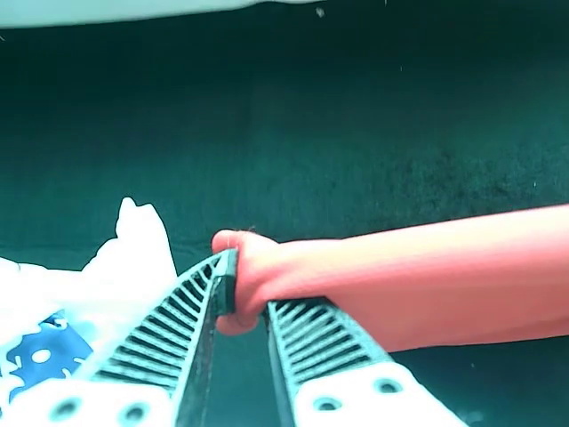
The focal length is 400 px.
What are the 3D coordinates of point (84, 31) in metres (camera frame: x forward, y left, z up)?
(0.550, 0.258, 0.238)

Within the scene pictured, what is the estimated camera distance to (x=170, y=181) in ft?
1.500

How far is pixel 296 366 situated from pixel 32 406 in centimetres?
4.9

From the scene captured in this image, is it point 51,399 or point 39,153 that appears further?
point 39,153

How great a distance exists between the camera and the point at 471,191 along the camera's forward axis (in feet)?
1.277

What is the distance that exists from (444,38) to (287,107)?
0.633 ft

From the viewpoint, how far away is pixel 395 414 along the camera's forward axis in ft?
0.231

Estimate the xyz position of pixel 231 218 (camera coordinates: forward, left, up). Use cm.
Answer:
(42.5, 4.5, -1.1)

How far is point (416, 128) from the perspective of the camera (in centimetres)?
42.9

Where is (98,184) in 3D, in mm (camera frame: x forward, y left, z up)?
(472, 205, 27)

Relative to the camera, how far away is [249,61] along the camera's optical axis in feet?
1.649

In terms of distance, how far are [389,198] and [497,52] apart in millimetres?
217

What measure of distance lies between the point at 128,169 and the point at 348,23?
307 mm

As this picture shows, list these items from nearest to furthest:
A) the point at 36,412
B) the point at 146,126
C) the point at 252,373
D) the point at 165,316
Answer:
the point at 36,412 → the point at 165,316 → the point at 252,373 → the point at 146,126

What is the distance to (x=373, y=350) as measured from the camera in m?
0.087

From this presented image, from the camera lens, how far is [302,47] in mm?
485

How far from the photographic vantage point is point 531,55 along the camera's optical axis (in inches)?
17.38

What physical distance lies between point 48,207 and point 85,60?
0.225 meters

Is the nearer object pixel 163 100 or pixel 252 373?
pixel 252 373

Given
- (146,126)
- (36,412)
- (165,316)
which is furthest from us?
(146,126)

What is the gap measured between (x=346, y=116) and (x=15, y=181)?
40.5 cm

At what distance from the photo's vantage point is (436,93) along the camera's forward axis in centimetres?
44.4

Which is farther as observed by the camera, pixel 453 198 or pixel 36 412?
pixel 453 198
